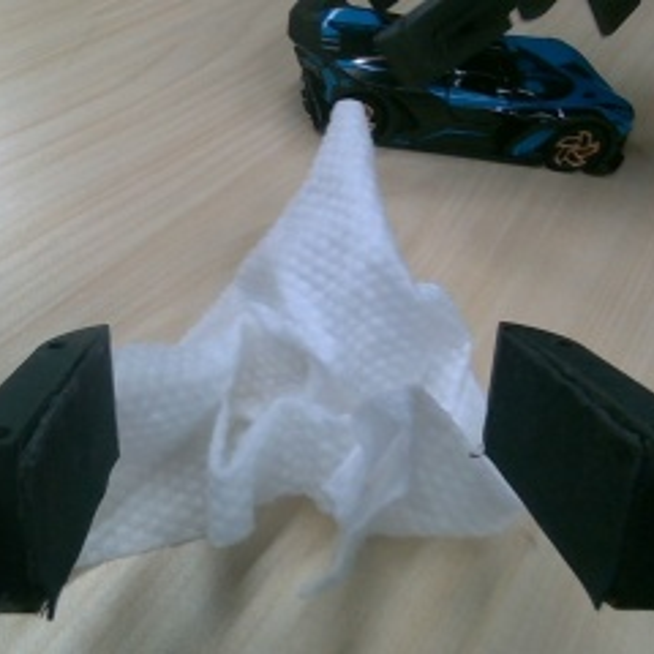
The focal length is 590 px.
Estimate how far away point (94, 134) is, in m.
0.23
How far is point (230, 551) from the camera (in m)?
0.14
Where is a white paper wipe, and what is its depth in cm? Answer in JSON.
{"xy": [347, 437], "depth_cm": 12.7}
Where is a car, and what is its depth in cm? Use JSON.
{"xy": [519, 107], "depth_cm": 22.7}
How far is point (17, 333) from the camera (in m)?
0.17
